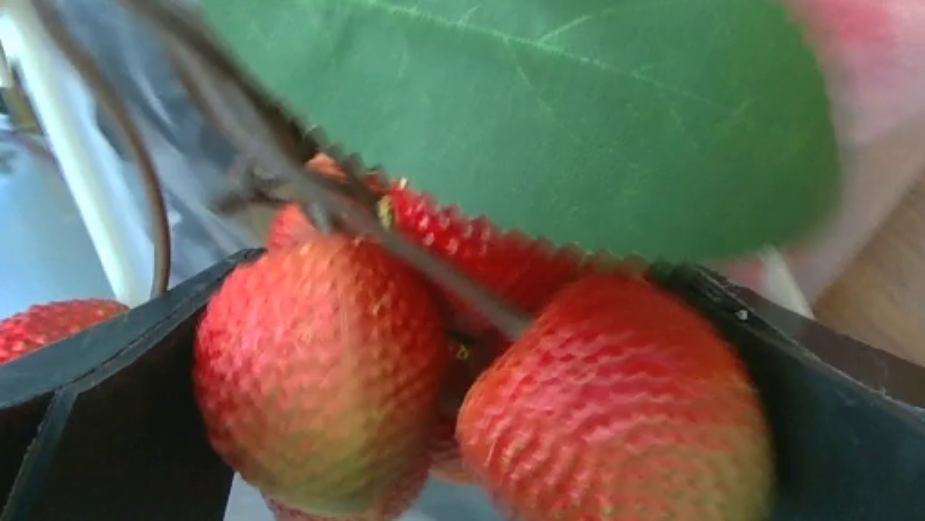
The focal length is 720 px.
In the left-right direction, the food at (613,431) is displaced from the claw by 19 mm right.
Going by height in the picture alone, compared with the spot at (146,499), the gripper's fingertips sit higher.
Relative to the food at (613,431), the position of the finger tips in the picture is higher.
